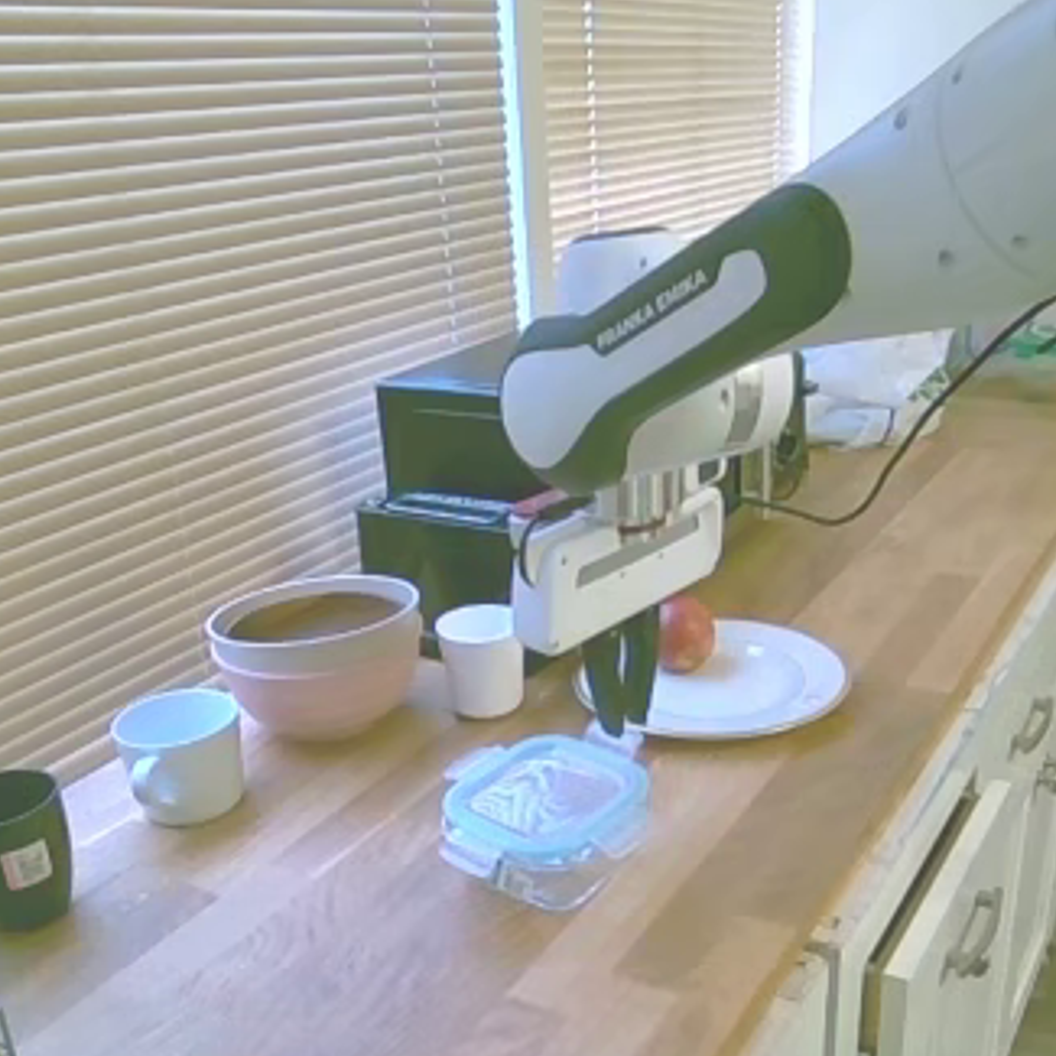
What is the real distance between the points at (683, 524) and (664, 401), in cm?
28.0
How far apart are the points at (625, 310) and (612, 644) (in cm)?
30.6
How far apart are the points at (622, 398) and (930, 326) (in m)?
0.154
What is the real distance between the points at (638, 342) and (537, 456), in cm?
9.9
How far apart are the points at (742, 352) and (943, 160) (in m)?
0.117
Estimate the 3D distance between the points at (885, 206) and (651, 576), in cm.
38.4
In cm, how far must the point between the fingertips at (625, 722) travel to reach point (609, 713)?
1.8
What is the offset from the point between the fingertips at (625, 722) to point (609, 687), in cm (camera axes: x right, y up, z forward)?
-1.3, 2.6, -2.7
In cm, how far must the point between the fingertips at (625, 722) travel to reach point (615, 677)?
5.1
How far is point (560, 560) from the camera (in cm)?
81.7
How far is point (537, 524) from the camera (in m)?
0.812
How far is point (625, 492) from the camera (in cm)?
82.8
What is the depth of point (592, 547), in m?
0.837
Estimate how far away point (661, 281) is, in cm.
61.3
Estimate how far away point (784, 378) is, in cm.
73.5
